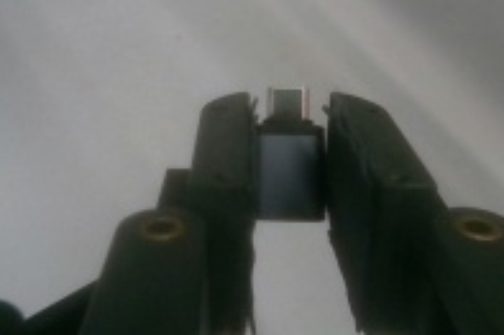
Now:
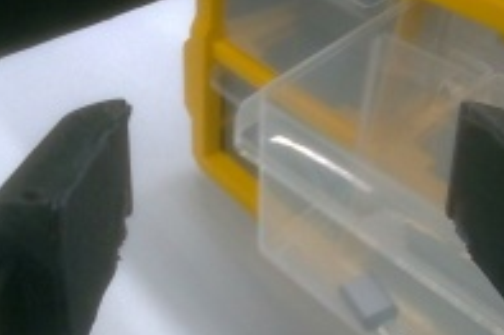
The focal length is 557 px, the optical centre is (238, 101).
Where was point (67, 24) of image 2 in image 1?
out of view
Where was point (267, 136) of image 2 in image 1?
out of view
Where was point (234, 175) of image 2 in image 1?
out of view
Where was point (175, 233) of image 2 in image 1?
out of view
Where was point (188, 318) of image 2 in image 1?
out of view
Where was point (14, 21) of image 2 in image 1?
out of view
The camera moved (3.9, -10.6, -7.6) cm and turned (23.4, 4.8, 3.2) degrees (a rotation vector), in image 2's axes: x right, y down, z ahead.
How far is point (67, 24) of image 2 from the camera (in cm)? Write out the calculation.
Match in image 1: out of view, so can't triangulate
Estimated depth ≈ 57.8 cm
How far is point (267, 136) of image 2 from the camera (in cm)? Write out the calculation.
Match in image 1: out of view, so can't triangulate
Estimated depth ≈ 16.6 cm
